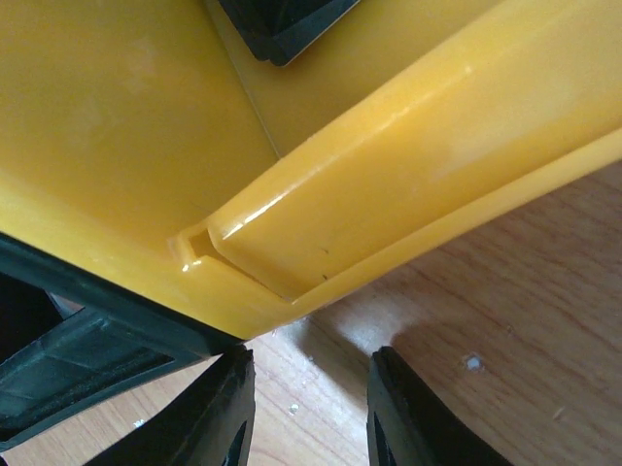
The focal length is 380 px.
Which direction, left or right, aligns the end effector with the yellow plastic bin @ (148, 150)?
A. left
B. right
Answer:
A.
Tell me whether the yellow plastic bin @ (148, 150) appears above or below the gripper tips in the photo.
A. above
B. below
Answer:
A.
